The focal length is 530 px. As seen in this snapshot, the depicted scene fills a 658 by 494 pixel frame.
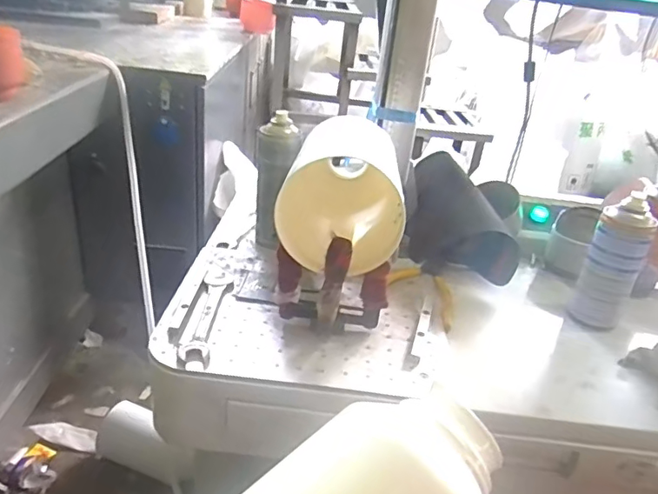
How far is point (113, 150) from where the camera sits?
1.390 m

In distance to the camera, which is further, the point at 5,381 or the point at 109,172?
the point at 109,172

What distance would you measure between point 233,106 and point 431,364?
4.495 ft

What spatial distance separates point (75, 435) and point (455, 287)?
3.721 feet

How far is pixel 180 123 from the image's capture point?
1334mm

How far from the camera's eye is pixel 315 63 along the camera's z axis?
2647 millimetres

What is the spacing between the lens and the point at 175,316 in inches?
24.67

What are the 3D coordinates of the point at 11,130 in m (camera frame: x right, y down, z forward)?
(-0.487, -0.178, 0.811)

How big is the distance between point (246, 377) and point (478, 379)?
26.2 cm

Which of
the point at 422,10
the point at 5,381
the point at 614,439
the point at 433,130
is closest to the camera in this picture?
the point at 614,439

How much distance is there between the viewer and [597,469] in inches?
22.95

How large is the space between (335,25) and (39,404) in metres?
2.081

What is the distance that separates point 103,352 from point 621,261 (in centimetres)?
157.6

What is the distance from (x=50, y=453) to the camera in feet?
4.327

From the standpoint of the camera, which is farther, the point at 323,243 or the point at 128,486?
the point at 128,486

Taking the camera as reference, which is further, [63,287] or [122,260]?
[122,260]

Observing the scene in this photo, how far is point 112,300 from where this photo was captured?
1.745 meters

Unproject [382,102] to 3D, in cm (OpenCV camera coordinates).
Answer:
(7.9, -21.2, 77.6)

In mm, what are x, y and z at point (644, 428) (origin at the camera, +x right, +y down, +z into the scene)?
(328, 188, 550)

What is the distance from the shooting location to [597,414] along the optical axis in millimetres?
564

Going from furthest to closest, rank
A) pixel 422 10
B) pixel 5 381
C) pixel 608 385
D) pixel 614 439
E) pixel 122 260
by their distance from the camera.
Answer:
pixel 122 260 → pixel 5 381 → pixel 422 10 → pixel 608 385 → pixel 614 439

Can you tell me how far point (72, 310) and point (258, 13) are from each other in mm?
1304

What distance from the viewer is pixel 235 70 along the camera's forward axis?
5.697ft
